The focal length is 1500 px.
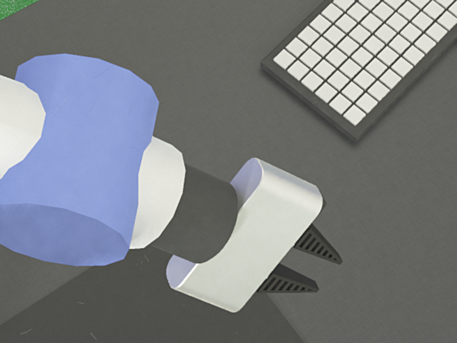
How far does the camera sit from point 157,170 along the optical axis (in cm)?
104.2

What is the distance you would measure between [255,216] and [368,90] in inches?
18.47

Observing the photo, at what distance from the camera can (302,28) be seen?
1.57m

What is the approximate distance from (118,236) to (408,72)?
0.62m

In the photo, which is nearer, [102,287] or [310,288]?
[310,288]

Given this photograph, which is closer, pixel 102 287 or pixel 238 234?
pixel 238 234

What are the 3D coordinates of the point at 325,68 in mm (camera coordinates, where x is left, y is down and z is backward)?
(-100, -106, -1545)

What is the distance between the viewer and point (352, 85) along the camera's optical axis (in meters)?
1.54

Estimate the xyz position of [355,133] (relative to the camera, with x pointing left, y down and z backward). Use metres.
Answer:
(-0.129, -0.038, -1.517)

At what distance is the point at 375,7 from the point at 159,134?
26.9cm

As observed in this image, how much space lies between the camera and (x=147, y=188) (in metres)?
1.03

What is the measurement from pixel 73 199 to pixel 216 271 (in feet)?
0.58

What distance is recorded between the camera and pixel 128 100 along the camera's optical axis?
102.5 centimetres

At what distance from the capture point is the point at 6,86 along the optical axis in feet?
3.31

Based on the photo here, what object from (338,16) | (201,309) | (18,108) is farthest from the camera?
(338,16)

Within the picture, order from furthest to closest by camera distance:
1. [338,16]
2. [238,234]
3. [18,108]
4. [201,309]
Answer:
[338,16] > [201,309] > [238,234] > [18,108]

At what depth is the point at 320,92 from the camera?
153.3 cm

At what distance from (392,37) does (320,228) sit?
0.23m

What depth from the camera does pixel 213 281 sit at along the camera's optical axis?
3.689ft

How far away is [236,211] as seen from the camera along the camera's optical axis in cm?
108.7

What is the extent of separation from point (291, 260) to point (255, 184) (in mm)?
396

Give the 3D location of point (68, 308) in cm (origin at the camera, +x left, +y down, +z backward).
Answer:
(15.4, 13.2, -144.3)
